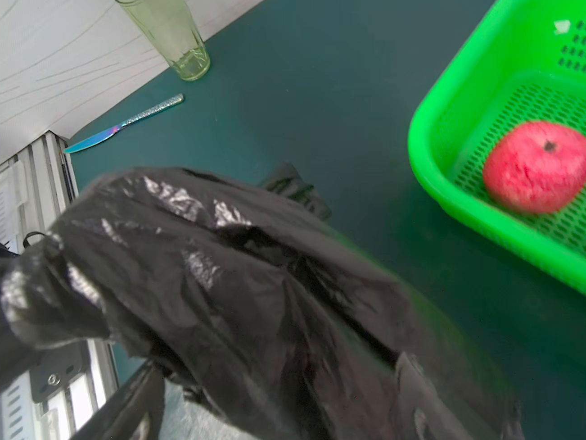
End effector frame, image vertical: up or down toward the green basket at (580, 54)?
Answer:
up
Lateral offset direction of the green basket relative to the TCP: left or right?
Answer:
right
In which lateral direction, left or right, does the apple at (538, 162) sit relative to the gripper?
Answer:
right
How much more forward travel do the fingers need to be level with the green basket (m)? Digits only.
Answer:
0.286
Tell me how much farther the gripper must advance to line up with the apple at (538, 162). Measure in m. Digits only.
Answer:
0.179
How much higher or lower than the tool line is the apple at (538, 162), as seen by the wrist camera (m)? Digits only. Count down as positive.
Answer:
-0.005
